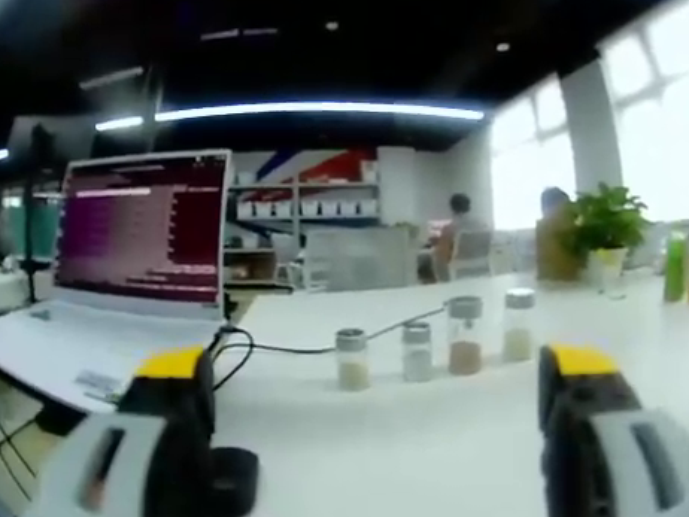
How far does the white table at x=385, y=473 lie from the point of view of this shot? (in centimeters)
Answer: 25.8
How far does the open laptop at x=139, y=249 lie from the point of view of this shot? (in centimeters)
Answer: 39.3
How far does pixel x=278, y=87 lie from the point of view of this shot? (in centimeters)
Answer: 328.1
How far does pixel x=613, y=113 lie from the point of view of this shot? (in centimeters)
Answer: 178.8
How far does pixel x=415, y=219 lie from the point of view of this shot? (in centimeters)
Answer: 528.2
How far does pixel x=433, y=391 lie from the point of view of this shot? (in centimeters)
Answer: 42.1
